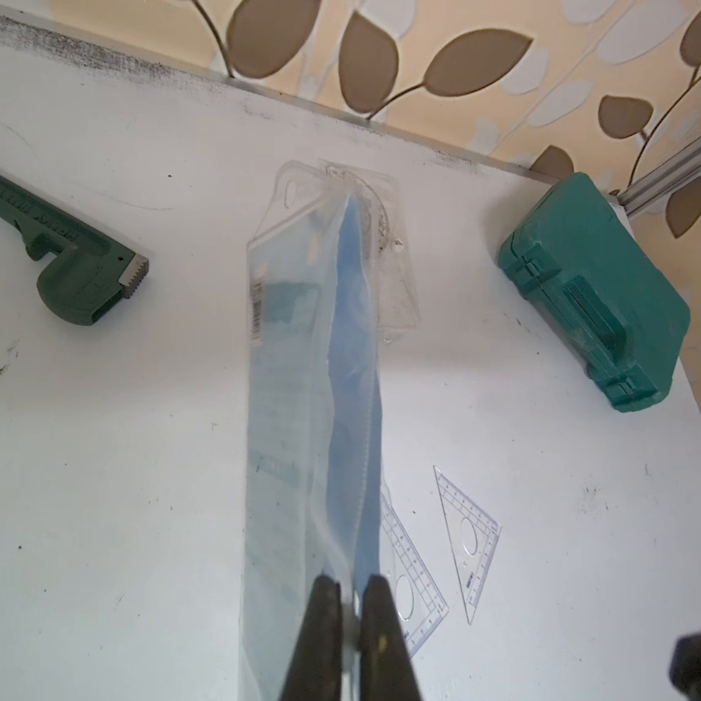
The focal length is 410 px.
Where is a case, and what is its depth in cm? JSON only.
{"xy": [593, 286], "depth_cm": 46.3}
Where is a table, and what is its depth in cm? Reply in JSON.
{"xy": [19, 508], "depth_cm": 23.2}
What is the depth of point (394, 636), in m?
0.075
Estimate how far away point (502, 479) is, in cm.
38.9
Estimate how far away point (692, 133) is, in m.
0.609
